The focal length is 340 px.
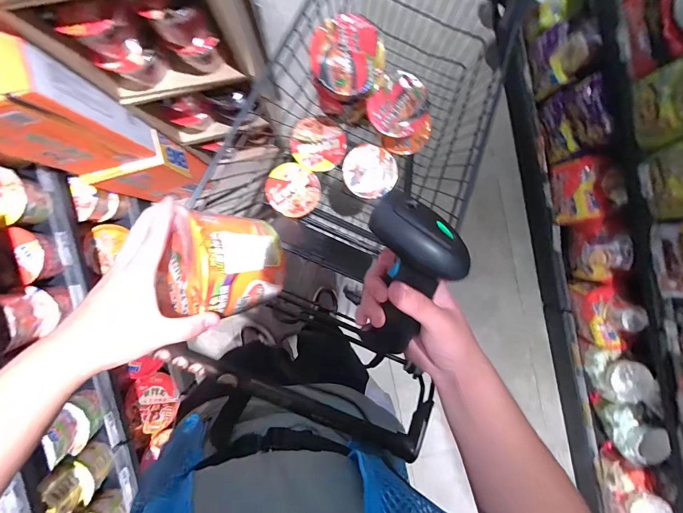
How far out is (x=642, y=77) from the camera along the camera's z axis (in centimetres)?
86.8

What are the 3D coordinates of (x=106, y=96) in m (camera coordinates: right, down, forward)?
(-0.501, -0.341, 0.717)

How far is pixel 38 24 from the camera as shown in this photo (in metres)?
0.547

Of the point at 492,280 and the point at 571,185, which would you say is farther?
the point at 492,280

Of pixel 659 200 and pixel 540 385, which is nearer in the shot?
pixel 659 200

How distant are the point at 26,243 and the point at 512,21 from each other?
1.615 meters

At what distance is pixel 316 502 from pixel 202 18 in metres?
0.708

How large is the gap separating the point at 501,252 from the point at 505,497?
1273 millimetres

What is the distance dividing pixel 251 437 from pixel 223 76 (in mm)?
736

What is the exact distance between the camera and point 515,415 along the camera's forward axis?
33.4 centimetres

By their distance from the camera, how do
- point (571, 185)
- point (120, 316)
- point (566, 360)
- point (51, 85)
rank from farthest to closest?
1. point (566, 360)
2. point (571, 185)
3. point (51, 85)
4. point (120, 316)

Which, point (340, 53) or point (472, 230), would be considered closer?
point (340, 53)

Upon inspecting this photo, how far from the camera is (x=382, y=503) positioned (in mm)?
276

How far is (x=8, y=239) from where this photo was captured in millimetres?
830

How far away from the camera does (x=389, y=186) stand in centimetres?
85.5

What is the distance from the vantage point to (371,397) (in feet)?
2.075

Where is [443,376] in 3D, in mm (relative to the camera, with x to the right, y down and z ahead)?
(102, 119, 334)

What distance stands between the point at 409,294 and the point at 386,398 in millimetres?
451

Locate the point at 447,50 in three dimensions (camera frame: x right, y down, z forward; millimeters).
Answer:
(259, -503, 822)

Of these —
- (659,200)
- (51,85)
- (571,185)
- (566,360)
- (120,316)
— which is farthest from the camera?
(566,360)

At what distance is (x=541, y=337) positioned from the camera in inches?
54.33

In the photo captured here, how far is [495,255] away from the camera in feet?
4.826

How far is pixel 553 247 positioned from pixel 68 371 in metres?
1.418
